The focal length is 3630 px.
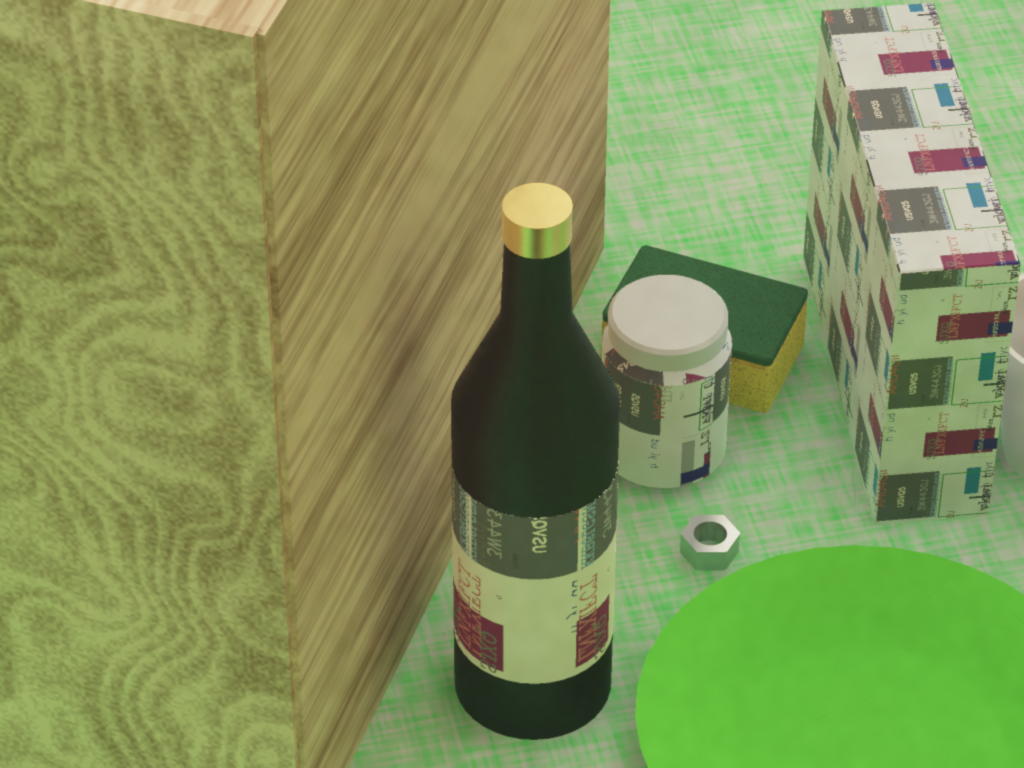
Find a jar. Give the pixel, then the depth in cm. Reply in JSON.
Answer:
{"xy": [669, 379], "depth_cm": 179.3}

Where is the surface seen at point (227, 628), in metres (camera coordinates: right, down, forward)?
(-0.125, 0.107, 1.589)

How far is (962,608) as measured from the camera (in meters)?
1.768

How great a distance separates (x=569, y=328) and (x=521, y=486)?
7.7 cm

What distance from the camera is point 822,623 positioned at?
177.0cm

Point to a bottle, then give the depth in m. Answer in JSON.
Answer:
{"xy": [534, 494], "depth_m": 1.613}

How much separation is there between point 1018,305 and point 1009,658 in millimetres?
197

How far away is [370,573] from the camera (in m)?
1.673

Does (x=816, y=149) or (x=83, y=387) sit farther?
(x=816, y=149)

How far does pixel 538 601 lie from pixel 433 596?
143mm

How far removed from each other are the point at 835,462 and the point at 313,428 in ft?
1.365

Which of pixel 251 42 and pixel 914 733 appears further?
pixel 914 733

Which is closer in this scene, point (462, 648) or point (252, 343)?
point (252, 343)

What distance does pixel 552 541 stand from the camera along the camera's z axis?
5.364 ft

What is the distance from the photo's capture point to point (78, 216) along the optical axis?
4.753 ft

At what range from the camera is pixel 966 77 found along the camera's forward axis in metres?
2.096

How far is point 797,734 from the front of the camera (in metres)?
1.724

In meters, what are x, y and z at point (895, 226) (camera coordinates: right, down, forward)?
(0.184, -0.075, 1.739)

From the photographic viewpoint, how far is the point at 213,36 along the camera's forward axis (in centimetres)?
136.1
